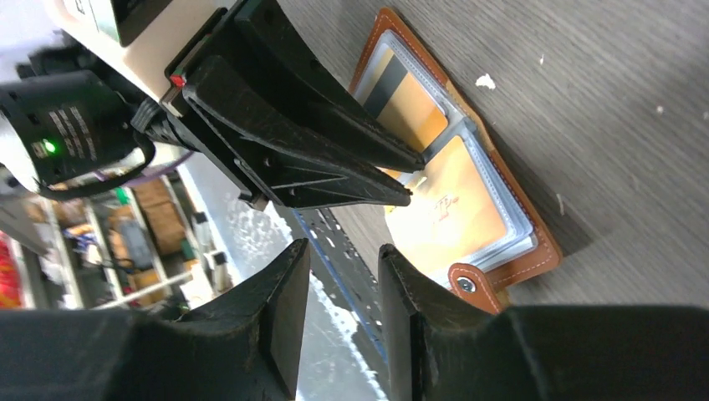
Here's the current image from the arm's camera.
left/right shift for the card holder seen at x=517, y=269: right: 0.08 m
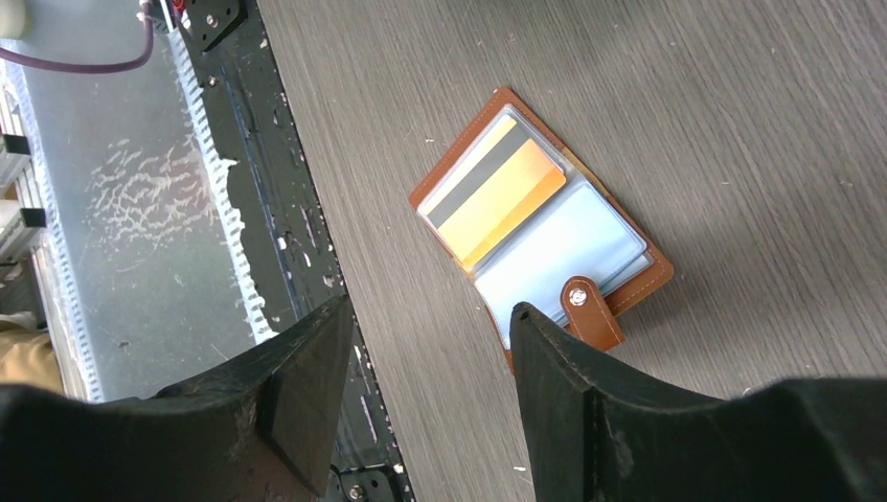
left/right shift for the card holder seen at x=608, y=277: right: 0.09 m
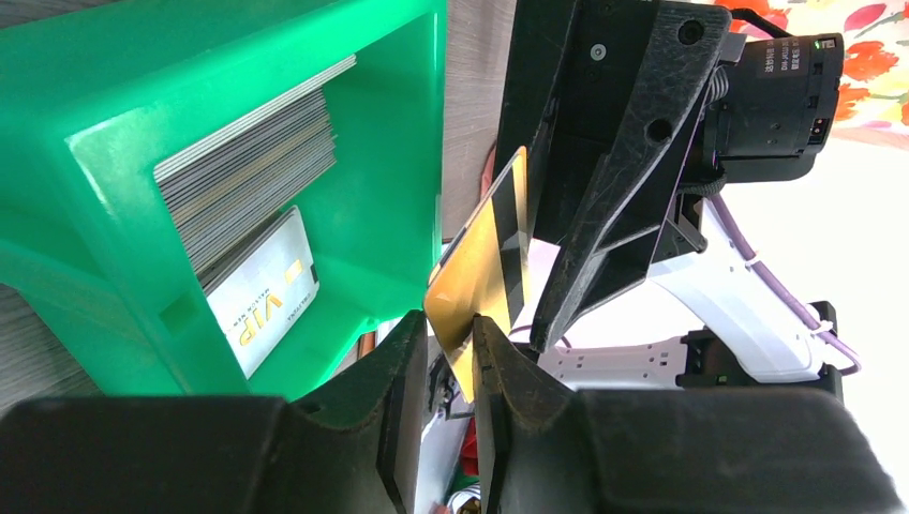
left/right shift for the gold card seen at x=481, y=277: right: 0.01 m
